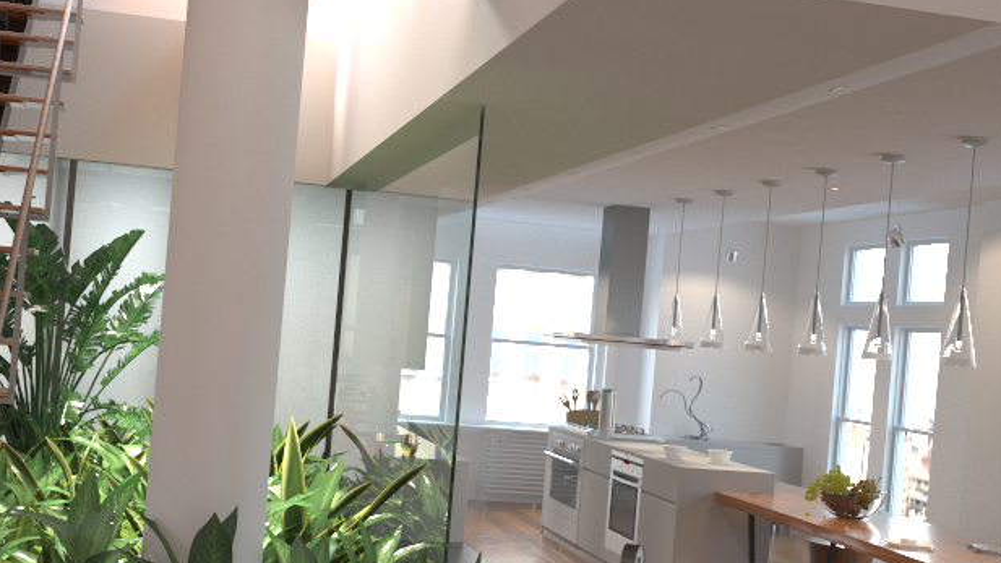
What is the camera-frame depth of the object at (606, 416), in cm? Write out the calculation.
Edge pixels: (608, 388), (605, 438)
Real size across the view ≈ 35.8 cm
Size in the image = √((608 - 605)² + (438 - 388)²) = 50 px
Focal length ≈ 1440 px
Distance = focal length · real size / size in the image = 1440 · 35.8 / 50 = 1031.0 cm
